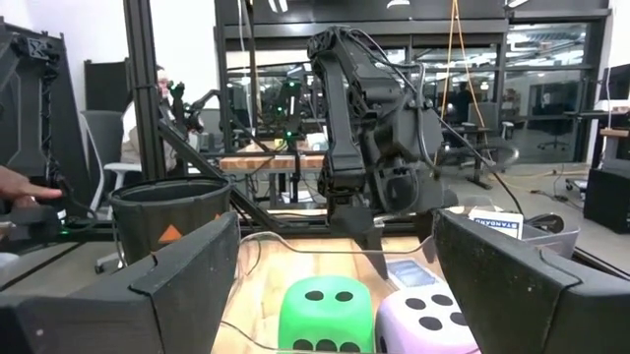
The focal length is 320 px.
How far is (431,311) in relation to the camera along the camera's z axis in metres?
0.26

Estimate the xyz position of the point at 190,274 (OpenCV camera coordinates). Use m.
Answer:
(-0.028, 0.023, 0.072)

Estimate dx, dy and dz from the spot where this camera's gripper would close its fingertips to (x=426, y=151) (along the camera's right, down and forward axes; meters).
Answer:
(0.120, -0.043, 0.259)

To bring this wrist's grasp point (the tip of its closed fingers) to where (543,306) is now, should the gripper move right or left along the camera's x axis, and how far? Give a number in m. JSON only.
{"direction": "right", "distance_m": 0.035}

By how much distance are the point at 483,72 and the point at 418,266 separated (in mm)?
4341

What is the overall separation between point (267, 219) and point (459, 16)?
4.07 m

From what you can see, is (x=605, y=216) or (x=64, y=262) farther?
(x=605, y=216)

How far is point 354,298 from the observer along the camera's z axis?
0.29 metres

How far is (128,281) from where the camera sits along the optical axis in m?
0.06

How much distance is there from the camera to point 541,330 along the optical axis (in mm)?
63

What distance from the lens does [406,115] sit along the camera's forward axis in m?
0.37

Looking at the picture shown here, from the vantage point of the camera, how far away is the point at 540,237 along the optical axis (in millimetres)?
419

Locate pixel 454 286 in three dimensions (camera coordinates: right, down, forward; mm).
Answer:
(42, 34, 94)

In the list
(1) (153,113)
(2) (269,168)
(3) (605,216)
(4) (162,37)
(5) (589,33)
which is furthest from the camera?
(5) (589,33)

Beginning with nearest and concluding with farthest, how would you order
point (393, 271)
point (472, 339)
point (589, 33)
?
1. point (472, 339)
2. point (393, 271)
3. point (589, 33)

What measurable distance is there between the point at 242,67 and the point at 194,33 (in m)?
0.67

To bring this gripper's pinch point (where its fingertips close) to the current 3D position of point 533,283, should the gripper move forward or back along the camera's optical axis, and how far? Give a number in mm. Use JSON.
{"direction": "back", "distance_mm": 44}

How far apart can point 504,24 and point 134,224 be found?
4562 mm

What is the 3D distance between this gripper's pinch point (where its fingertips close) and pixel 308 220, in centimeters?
55.1

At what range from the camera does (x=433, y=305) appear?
10.60 inches

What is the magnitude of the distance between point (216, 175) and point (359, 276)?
312 mm

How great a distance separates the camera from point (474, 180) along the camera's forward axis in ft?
13.04

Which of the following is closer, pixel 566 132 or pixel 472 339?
pixel 472 339

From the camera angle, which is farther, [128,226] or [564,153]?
[564,153]

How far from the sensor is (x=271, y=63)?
388.1 centimetres

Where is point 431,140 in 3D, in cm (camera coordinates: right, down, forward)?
(13.9, -3.9, 37.5)

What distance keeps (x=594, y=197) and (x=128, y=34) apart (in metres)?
3.52
